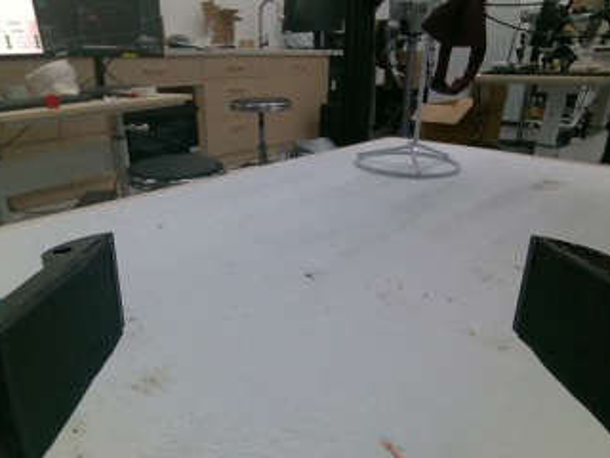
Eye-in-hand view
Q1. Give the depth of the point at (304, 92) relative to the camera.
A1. around 10.8 feet

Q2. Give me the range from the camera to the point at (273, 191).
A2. around 1.5 feet

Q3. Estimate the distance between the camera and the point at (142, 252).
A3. around 1.0 feet

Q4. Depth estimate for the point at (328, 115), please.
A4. around 10.8 feet

